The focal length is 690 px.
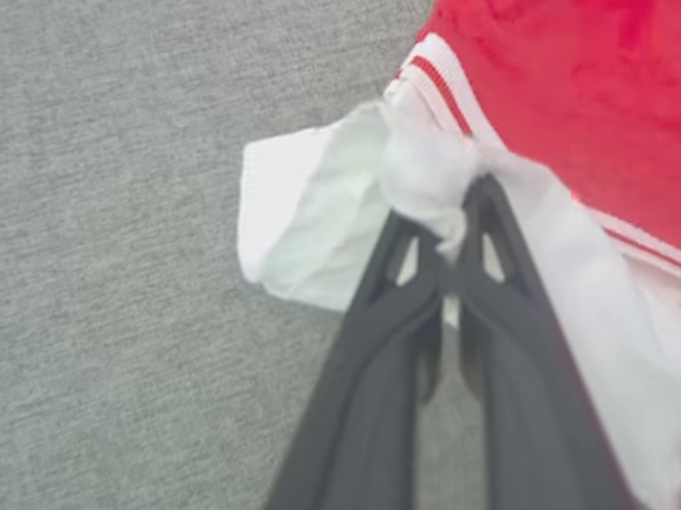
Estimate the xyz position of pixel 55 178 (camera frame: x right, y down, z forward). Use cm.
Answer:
(-7.2, -2.1, 19.3)

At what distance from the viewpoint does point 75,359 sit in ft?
0.614

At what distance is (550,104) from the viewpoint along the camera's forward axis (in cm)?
19.1

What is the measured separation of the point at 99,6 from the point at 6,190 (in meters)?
0.056

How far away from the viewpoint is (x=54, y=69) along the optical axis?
0.198 metres

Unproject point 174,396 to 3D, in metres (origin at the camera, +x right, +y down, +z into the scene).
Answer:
(-0.039, 0.034, 0.186)

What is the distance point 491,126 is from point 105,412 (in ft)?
0.395

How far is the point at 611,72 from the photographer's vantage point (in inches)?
7.52

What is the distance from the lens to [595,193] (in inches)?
7.25

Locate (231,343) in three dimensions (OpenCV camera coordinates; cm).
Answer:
(-2.6, 2.1, 18.7)

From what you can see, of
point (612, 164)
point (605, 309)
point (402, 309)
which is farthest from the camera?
point (612, 164)

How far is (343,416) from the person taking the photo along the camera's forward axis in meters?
0.068

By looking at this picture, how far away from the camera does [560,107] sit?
0.626 ft

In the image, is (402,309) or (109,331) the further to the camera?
(109,331)

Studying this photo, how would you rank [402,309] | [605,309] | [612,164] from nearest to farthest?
[402,309] → [605,309] → [612,164]

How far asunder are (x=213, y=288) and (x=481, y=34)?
10.2 cm

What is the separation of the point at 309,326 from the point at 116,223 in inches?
2.20

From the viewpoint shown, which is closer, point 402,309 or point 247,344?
point 402,309

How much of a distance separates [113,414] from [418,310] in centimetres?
12.8

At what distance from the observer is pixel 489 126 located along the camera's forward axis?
186 millimetres

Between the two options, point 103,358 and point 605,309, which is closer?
point 605,309

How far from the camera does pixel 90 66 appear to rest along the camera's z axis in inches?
7.79

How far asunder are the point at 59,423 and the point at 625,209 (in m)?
0.153
